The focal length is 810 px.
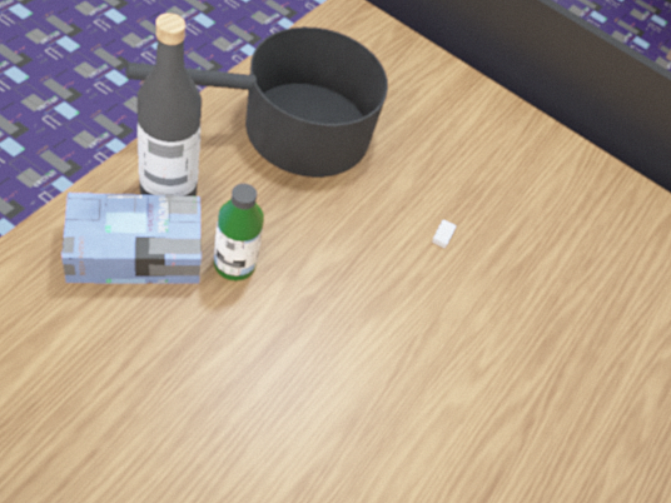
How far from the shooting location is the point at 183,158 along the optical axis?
3.404ft

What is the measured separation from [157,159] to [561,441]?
24.67 inches

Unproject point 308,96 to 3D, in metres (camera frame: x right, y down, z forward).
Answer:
(-0.042, -0.245, 1.300)

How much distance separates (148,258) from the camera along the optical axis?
101.6 centimetres

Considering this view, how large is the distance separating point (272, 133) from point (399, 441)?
1.527 feet

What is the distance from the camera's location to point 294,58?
1267 millimetres

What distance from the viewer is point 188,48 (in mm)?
2655

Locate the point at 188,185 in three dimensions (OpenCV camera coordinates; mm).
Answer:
(-193, -87, 1091)

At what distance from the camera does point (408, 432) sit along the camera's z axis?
3.291 ft

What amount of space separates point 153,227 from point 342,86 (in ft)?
1.386

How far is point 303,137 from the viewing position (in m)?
1.140

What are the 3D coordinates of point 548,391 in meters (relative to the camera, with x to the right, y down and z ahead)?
(0.286, 0.187, 1.071)

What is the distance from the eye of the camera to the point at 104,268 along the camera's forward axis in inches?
40.29

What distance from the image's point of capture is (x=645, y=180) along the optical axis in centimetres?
133.6

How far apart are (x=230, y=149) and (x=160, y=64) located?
28.7 cm

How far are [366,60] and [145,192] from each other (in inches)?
15.29

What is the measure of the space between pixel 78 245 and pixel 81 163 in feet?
4.557

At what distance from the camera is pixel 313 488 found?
94.3 cm
